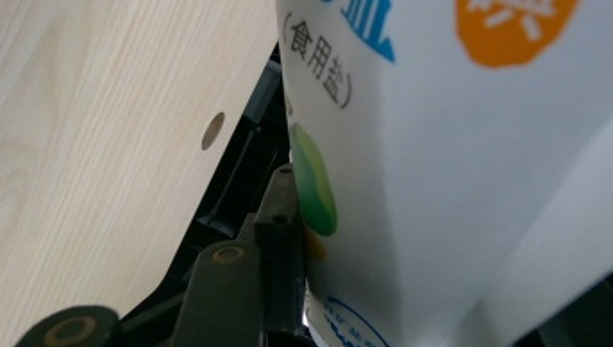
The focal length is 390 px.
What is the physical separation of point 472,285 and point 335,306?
0.03 m

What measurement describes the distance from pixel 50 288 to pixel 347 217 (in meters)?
0.30

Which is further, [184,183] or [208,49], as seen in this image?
[184,183]

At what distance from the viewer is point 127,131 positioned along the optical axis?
282 mm

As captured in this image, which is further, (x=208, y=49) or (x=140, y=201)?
(x=140, y=201)

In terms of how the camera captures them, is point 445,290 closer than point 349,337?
Yes

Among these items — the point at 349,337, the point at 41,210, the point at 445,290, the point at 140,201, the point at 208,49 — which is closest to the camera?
the point at 445,290

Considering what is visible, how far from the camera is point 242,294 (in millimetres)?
65

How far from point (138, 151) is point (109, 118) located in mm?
61

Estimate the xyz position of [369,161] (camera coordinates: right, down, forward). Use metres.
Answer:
(0.010, -0.002, 0.061)

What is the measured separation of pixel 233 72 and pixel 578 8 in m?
0.41

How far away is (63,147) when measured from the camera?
0.738 feet

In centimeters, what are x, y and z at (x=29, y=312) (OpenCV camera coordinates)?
(-18.9, 9.5, 28.0)

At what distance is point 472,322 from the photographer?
0.215 ft

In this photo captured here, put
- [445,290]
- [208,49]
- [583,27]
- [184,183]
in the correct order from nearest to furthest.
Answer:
1. [583,27]
2. [445,290]
3. [208,49]
4. [184,183]

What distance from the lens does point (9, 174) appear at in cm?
19.9

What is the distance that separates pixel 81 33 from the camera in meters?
0.20

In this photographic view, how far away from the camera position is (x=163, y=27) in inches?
10.14

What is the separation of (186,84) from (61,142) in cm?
12.8

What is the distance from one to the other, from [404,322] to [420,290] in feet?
0.03

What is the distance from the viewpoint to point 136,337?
2.76 inches

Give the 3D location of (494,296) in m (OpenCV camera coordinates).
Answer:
(0.030, 0.020, 0.060)

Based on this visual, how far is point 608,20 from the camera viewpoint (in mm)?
37
